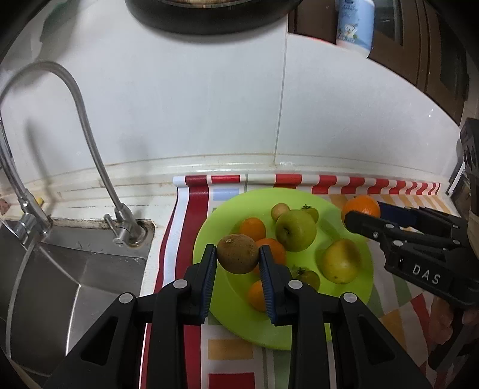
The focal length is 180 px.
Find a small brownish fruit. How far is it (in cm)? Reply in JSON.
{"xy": [236, 251], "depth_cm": 11.0}
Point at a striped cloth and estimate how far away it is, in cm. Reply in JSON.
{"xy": [220, 359], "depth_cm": 12.2}
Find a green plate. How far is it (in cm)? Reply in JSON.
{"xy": [230, 307], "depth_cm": 15.4}
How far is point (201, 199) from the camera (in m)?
0.289
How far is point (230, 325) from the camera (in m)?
0.138
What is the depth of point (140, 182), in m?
0.278
